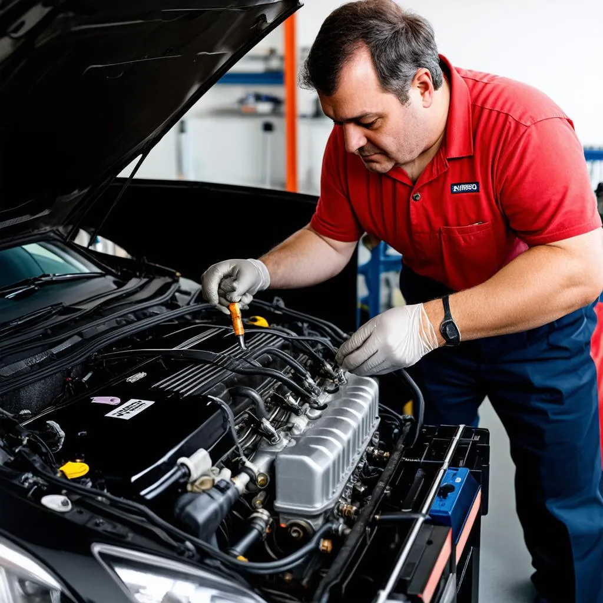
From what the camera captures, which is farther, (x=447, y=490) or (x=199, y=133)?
(x=199, y=133)

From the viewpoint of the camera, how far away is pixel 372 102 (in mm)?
1539

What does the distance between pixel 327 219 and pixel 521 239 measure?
591 mm

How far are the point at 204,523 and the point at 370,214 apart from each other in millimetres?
1094

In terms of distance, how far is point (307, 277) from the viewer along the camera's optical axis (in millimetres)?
2076

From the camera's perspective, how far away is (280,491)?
1.27m

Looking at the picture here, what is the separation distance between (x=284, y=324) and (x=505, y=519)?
1.13 meters

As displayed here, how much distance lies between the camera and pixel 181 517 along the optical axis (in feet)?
3.67

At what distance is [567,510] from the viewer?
1879 mm

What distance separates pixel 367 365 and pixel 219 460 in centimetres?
45

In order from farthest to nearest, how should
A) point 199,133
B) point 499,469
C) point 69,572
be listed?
point 199,133 → point 499,469 → point 69,572

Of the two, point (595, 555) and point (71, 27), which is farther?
point (595, 555)

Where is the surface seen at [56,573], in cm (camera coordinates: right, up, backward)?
(-38, -42, -109)

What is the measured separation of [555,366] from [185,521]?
3.70ft

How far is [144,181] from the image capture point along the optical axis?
9.48 feet

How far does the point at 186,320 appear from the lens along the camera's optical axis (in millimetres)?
1967

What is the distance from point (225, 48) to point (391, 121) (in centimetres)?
47

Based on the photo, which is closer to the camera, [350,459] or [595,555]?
[350,459]

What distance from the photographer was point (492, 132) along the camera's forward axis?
5.50 feet

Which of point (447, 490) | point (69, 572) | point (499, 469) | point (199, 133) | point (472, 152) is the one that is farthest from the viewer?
point (199, 133)

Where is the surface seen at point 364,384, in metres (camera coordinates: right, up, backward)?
(0.15, -0.19, -1.65)

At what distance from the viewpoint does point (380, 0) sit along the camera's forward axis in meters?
1.63

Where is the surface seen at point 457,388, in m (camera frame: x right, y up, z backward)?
(0.45, -0.25, -2.04)
